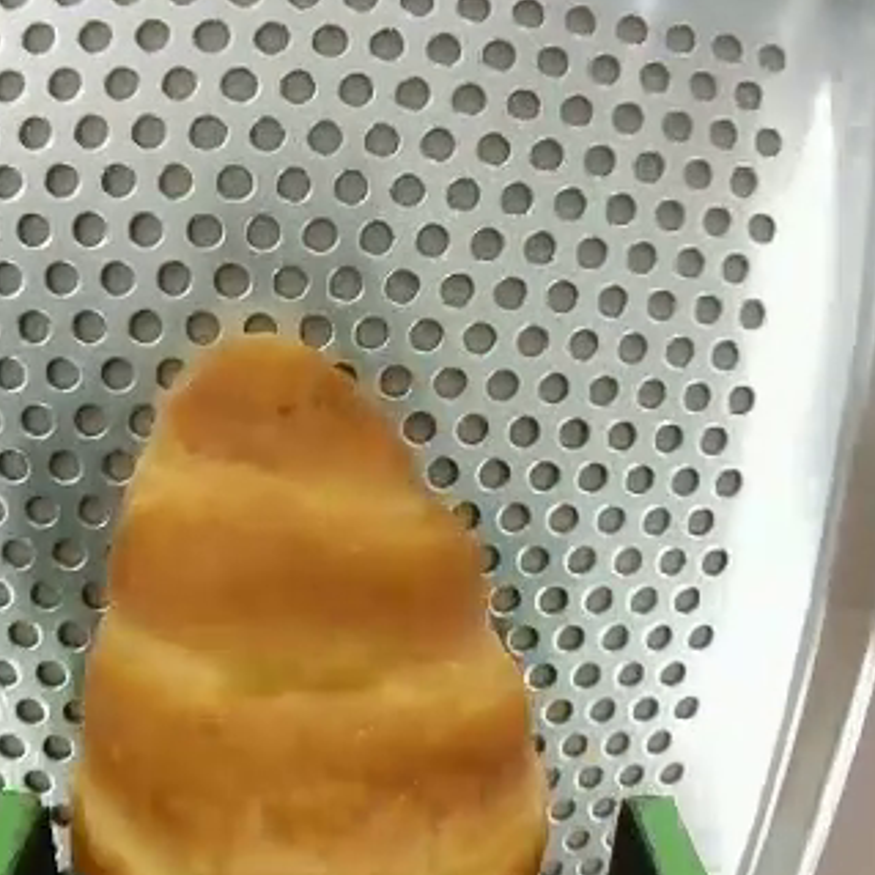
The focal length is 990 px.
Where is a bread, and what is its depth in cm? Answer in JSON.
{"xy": [311, 788], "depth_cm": 11.4}
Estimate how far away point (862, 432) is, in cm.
15.0
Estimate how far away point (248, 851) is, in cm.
11.4
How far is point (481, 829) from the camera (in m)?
0.123
